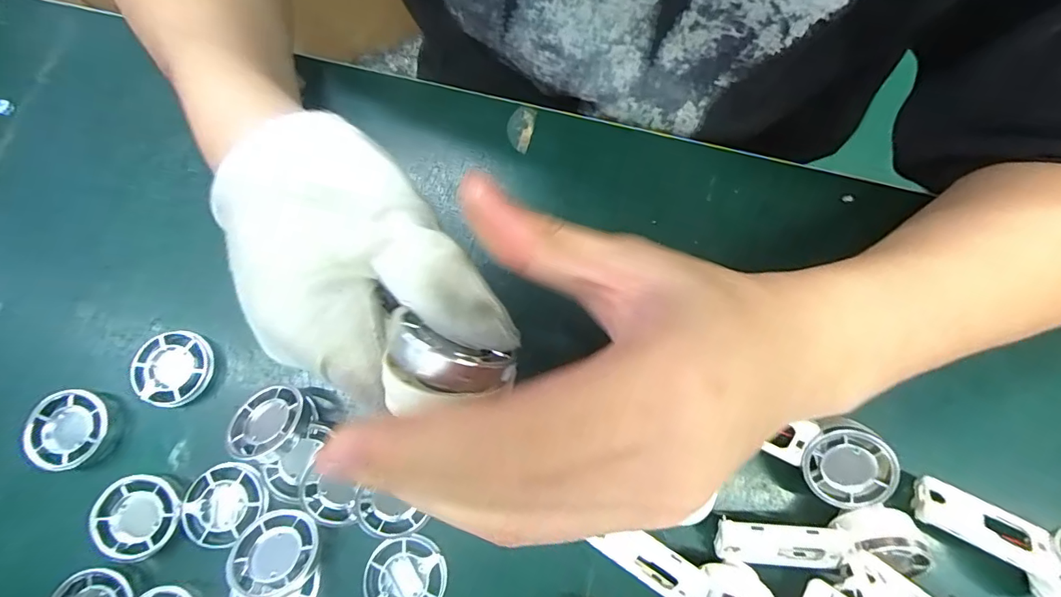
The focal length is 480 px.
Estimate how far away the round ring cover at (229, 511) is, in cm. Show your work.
Endpoints: (188, 538), (256, 470)
True size ≈ 4.7 cm
Apparent size = √((256 − 188)² + (538 − 470)²) = 96 px
Distance = focal length × true size / apparent size = 480 × 4.7 / 96 = 23.5 cm
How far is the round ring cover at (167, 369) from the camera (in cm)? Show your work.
Endpoints: (128, 370), (215, 370)
True size ≈ 4.6 cm
Apparent size = 215 − 128 = 87 px
Distance = focal length × true size / apparent size = 480 × 4.6 / 87 = 25.4 cm
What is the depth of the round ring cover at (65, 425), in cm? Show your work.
Endpoints: (22, 432), (108, 431)
True size ≈ 4.4 cm
Apparent size = √((108 − 22)² + (432 − 431)²) = 86 px
Distance = focal length × true size / apparent size = 480 × 4.4 / 86 = 24.6 cm
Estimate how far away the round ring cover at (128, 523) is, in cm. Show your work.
Endpoints: (88, 518), (179, 518)
True size ≈ 4.4 cm
Apparent size = 179 − 88 = 91 px
Distance = focal length × true size / apparent size = 480 × 4.4 / 91 = 23.2 cm
